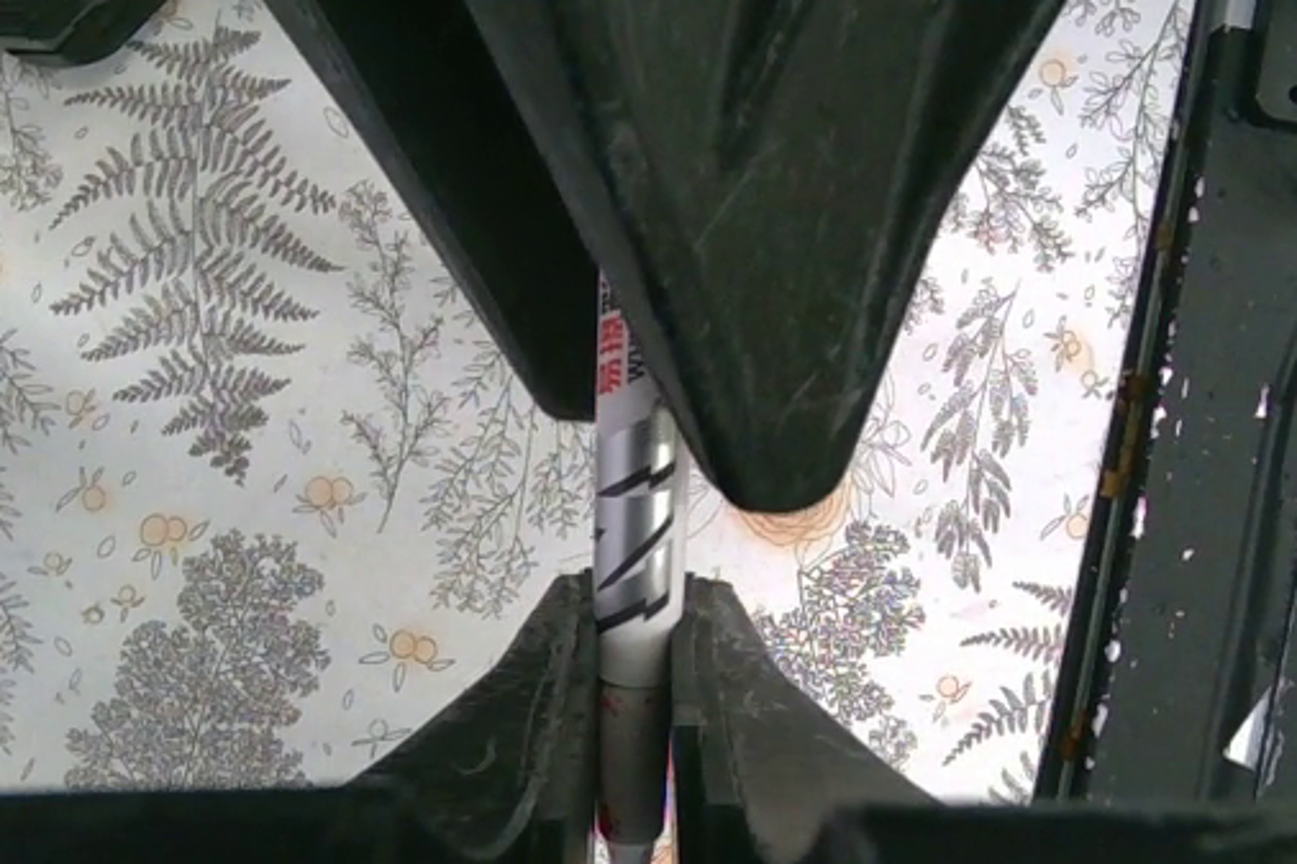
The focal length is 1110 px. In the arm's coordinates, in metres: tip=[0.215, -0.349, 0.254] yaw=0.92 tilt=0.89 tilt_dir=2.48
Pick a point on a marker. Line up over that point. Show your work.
Marker: pixel (631, 534)
Spot straight below the gripper: (647, 529)
Gap right in the picture ≈ -0.002 m
Gap up in the picture ≈ 0.011 m
Picture right, in the arm's axes = (cos(yaw), sin(yaw)) = (cos(0.92), sin(0.92)) = (0.606, 0.796)
Picture up, in the arm's axes = (-sin(yaw), cos(yaw)) = (-0.796, 0.606)
Move = gap right × picture right + gap up × picture up = -0.002 × (0.606, 0.796) + 0.011 × (-0.796, 0.606) = (-0.010, 0.005) m
New position = tip + move = (0.215, -0.349) + (-0.010, 0.005) = (0.205, -0.344) m
Distance to move = √((-0.010)² + 0.005²) = 0.011 m
Lined up before the move (within 0.02 m)? 0.011 < 0.02, so yes
